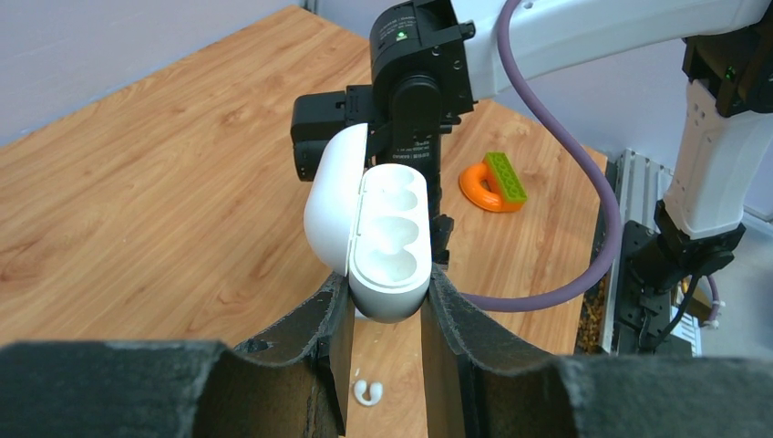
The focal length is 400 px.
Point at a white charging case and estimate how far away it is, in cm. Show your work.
Position in the image: (365, 214)
Edges: (360, 124), (373, 319)
Size in the image = sqrt((373 - 360)^2 + (319 - 124)^2) = 195 px
Physical size: about 6.4 cm
Distance from the camera = focal length * physical size / size in the image = 400 * 6.4 / 195 = 13.1 cm
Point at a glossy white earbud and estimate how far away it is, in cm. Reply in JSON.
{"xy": [376, 388], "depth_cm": 38.0}
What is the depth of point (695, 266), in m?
0.472
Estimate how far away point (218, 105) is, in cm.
58.5
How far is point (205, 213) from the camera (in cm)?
46.9
